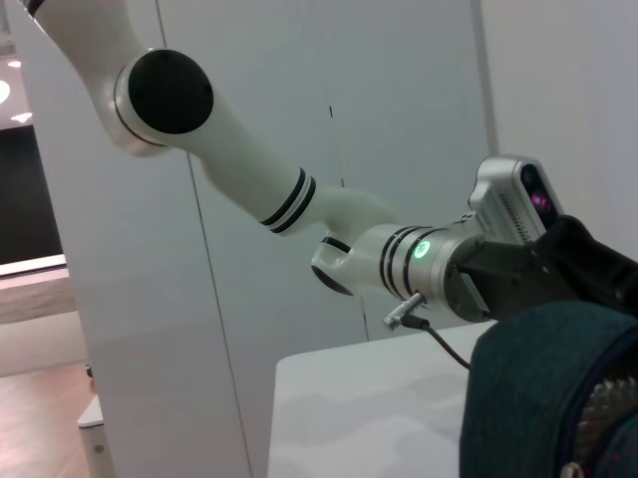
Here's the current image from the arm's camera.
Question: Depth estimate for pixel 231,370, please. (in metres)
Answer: 1.62 m

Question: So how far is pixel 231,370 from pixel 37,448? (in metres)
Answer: 1.40 m

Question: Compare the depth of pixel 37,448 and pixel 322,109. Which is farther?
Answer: Pixel 37,448

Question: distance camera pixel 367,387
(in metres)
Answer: 0.64 m

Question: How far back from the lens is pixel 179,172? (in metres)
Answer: 1.52 m

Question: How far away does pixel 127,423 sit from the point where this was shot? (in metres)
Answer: 1.66 m

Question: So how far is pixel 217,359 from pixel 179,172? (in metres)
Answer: 0.50 m

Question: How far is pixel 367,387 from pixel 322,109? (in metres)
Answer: 0.96 m

